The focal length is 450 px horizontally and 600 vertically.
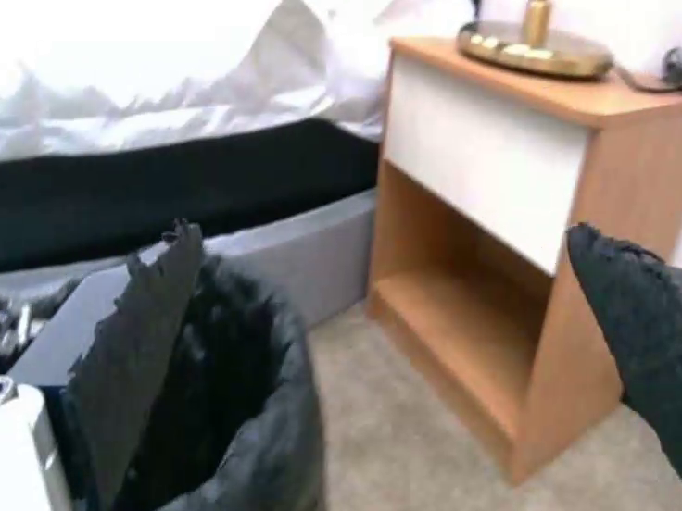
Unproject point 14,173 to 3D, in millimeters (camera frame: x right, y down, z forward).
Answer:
(-436, -82, 605)

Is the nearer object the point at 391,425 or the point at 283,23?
the point at 283,23

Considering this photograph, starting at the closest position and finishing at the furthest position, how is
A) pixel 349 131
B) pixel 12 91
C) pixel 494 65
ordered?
pixel 12 91
pixel 494 65
pixel 349 131

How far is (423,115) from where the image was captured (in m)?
0.719

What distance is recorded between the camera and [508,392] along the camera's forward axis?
734mm

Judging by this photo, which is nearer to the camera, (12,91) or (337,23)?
(12,91)

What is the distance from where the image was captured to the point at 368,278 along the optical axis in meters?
0.977

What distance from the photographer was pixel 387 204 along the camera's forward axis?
2.874 ft

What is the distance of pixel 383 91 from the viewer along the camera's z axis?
849 mm

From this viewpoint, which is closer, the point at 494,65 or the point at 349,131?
the point at 494,65

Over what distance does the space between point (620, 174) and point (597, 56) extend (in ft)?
0.486

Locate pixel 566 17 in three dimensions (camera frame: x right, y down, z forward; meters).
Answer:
(0.418, -0.332, 0.815)

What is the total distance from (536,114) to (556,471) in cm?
43.9

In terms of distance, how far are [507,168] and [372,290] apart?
1.315 ft

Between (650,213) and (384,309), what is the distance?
0.474m

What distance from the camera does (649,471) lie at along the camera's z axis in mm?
730

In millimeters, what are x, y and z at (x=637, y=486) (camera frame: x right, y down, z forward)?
(471, 276, 708)

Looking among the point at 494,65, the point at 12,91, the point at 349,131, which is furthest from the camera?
the point at 349,131

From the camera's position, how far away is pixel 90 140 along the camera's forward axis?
0.611 metres

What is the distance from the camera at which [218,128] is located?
0.694 meters

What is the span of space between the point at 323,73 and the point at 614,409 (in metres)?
0.688

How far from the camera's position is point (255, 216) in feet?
2.666

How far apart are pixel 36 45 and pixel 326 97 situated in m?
0.390
